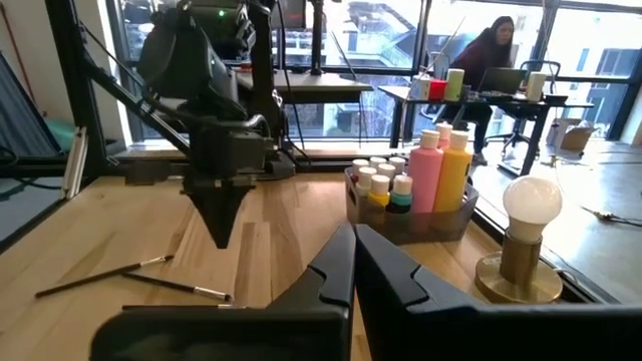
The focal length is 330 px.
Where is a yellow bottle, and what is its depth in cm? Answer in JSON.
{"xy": [457, 156], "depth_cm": 48.8}
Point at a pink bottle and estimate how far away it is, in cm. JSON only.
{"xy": [426, 155], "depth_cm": 48.5}
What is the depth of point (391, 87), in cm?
272.8
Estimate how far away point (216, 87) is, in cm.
31.7
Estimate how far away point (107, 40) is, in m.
3.029
